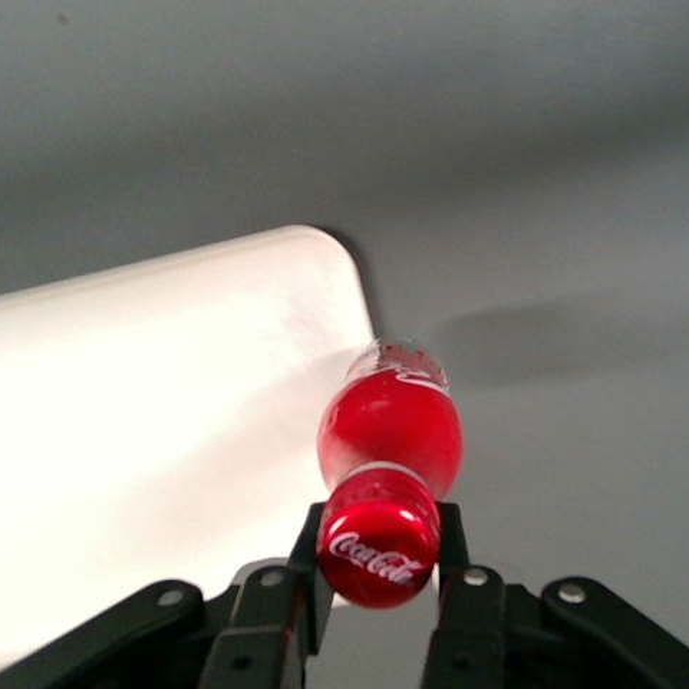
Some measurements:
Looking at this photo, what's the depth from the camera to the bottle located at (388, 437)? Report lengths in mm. Approximately 170 mm
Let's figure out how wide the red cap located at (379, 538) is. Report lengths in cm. Approximately 2.7 cm
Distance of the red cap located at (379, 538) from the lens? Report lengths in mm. Approximately 119 mm
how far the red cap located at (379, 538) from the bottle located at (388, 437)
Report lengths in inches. Approximately 2.1 in
